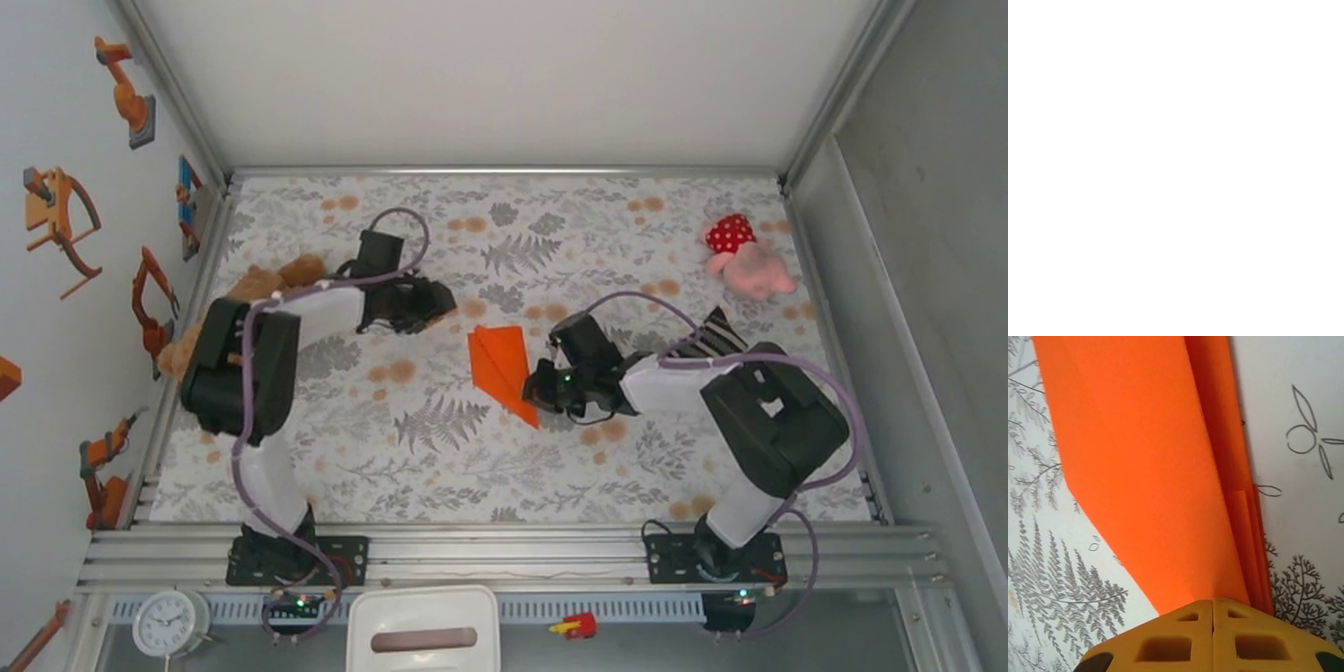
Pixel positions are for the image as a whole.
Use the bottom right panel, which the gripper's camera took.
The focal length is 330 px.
In this image, the depth of the paper plane located at (1137, 424) is roughly 9.6 cm.
The distance from the camera to pixel (1132, 398) comes out to 9.5 cm.
Looking through the camera, pixel (1016, 362) is about 15.8 cm away.
Pixel (1276, 425) sits 7.3 cm from the camera.
